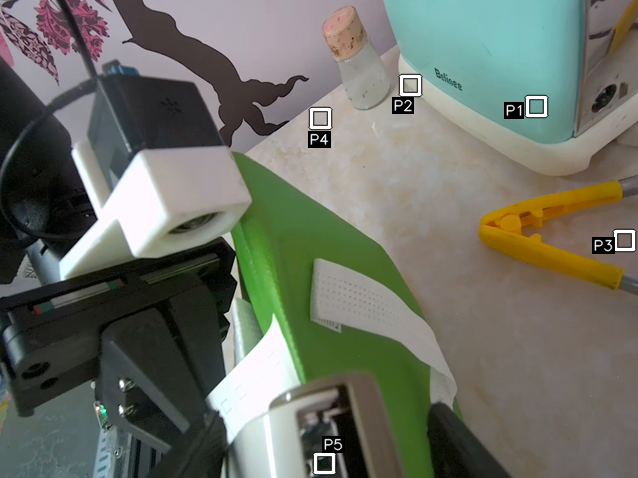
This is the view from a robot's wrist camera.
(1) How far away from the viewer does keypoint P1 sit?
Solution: Close to 10.1 inches.
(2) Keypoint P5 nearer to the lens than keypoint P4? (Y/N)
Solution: Y
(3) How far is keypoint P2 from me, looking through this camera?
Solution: Approximately 17.1 inches.
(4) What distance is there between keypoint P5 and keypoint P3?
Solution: roughly 12.3 inches
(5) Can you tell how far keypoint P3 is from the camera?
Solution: Estimated at 9.9 inches.
